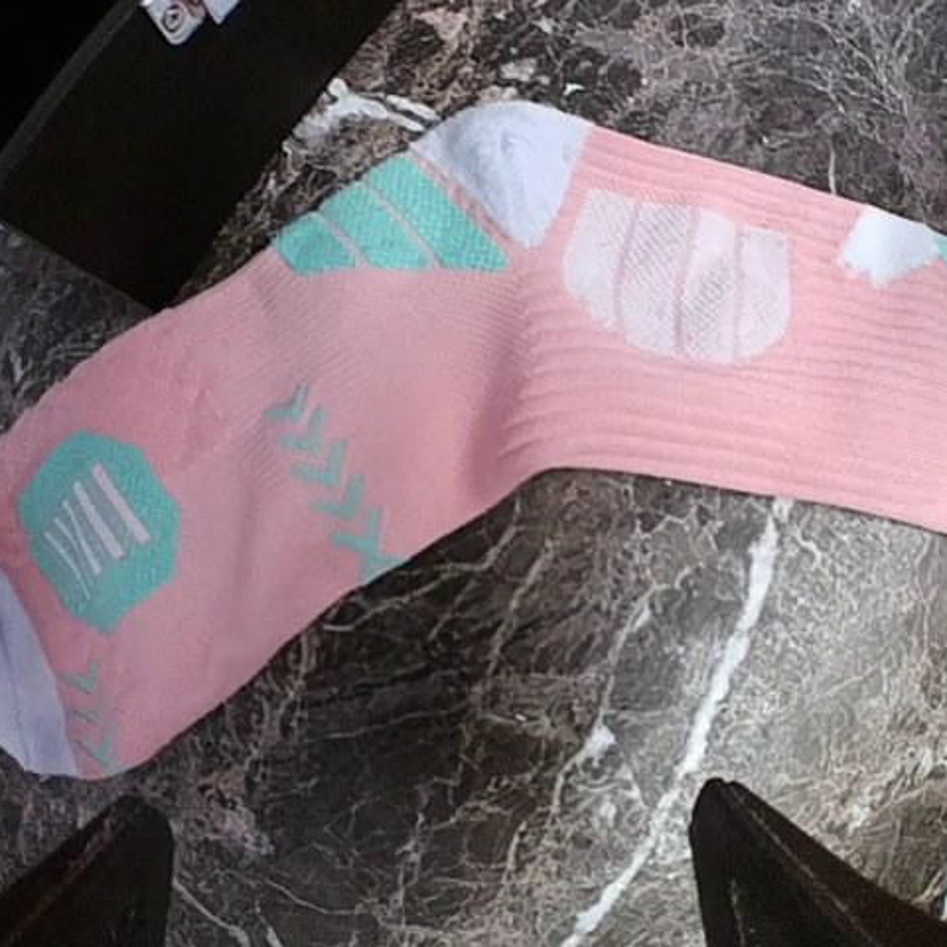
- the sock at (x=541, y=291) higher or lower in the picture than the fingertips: higher
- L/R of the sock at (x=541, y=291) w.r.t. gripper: right
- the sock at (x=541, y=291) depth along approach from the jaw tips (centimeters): 9
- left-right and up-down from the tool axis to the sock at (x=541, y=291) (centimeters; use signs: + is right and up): [3, 6]
